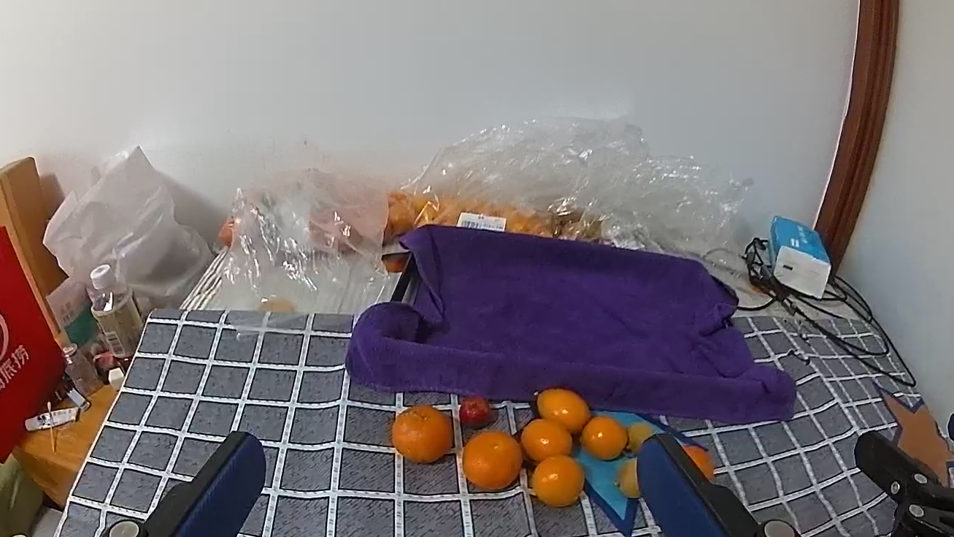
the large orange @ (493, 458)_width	3.8 centimeters
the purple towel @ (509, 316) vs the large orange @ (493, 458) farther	the purple towel
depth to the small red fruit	31.3 centimeters
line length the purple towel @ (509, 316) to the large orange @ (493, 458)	17.3 centimeters
